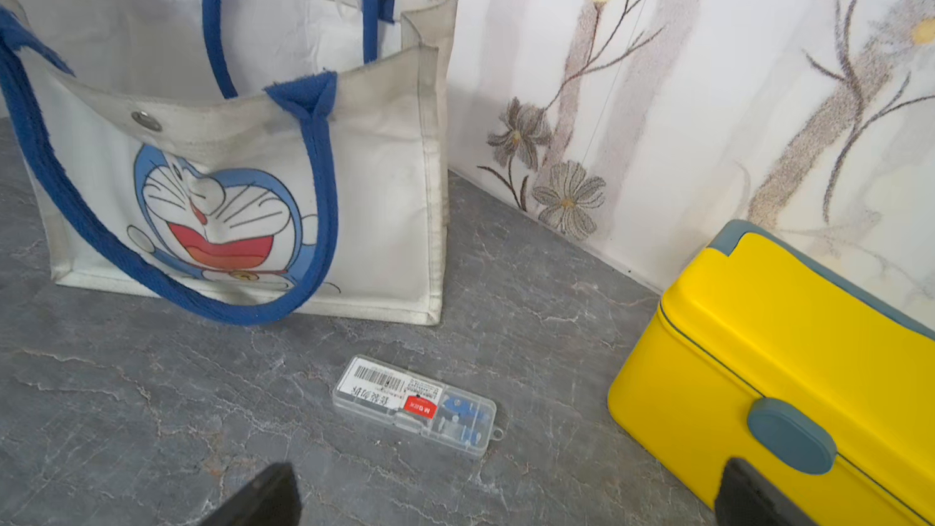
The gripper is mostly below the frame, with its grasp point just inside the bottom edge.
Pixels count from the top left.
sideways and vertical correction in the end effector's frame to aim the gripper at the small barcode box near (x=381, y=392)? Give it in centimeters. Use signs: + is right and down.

-9.4, 15.1

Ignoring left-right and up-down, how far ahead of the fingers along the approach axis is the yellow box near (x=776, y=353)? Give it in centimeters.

14.6

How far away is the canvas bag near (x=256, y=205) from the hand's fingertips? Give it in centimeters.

24.5

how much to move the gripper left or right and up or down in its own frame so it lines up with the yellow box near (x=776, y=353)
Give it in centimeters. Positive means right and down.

16.9, 8.1

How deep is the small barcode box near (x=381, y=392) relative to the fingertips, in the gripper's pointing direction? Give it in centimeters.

18.5

